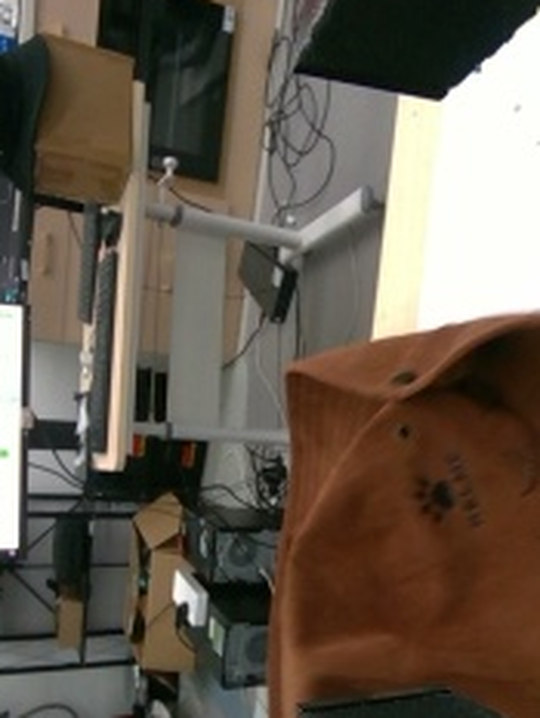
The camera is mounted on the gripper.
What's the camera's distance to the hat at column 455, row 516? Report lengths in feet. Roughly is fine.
1 ft
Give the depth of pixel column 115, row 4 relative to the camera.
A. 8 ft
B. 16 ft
A
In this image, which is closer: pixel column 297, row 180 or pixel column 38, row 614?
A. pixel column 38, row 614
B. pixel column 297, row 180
B
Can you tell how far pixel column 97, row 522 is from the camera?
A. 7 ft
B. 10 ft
B
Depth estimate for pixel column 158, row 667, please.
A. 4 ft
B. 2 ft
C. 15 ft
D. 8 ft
D
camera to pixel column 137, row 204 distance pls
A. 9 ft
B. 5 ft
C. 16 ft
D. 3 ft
B
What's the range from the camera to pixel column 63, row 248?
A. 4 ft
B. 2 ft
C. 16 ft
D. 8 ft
D
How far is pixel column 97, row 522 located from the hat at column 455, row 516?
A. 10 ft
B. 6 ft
A
